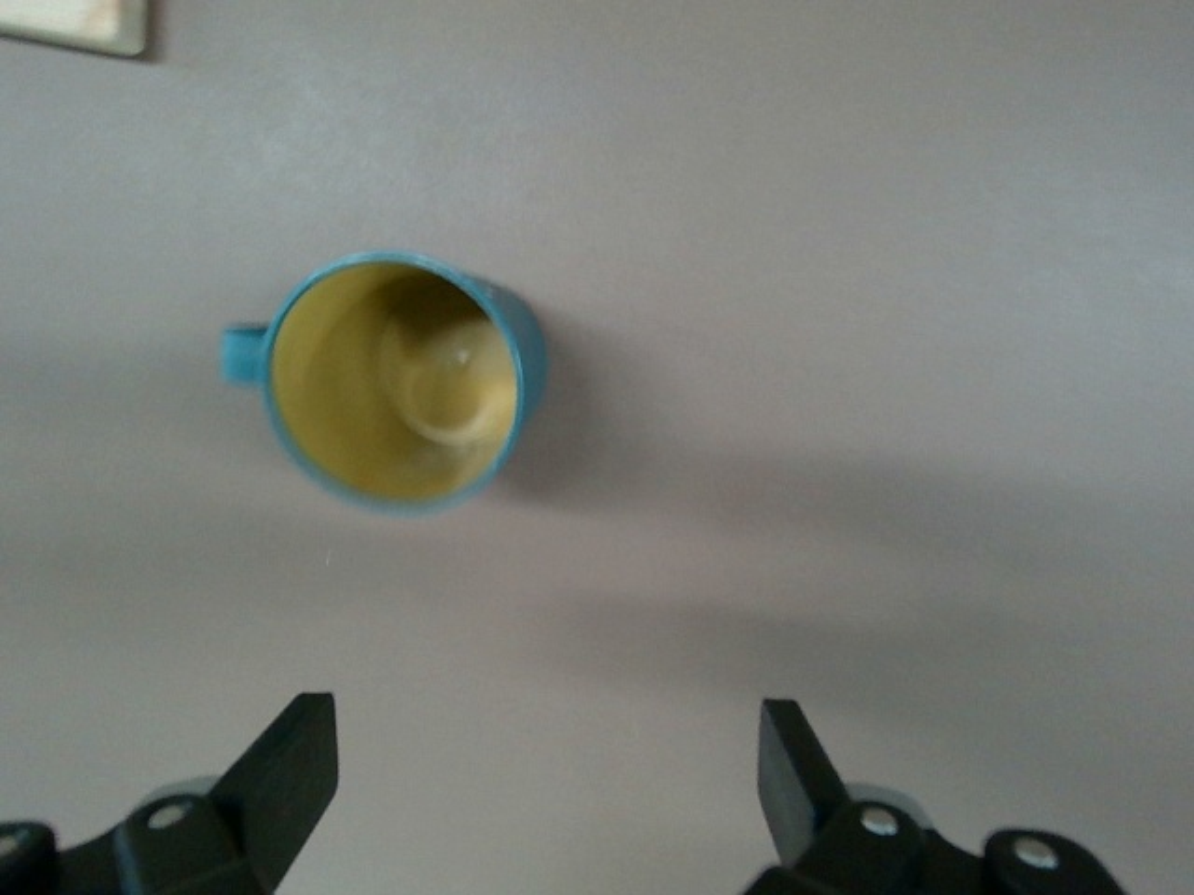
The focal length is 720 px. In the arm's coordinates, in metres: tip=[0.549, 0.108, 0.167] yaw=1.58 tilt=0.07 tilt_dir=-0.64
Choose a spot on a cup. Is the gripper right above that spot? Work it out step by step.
Cup: at (400, 368)
Going straight down, the gripper lands at: (590, 517)
Offset right in the picture: about -0.083 m
Offset up in the picture: about 0.069 m
Picture right, in the arm's axes = (cos(yaw), sin(yaw)) = (cos(1.58), sin(1.58)) = (-0.009, 1.000)
Picture up, in the arm's axes = (-sin(yaw), cos(yaw)) = (-1.000, -0.009)
Move = offset right * picture right + offset up * picture up = -0.083 * (-0.009, 1.000) + 0.069 * (-1.000, -0.009) = (-0.068, -0.084) m
New position = tip + move = (0.549, 0.108) + (-0.068, -0.084) = (0.481, 0.024) m
Length of the move = sqrt((-0.068)^2 + (-0.084)^2) = 0.108 m
Lined up (within 0.02 m)? 0.108 >= 0.02, so no
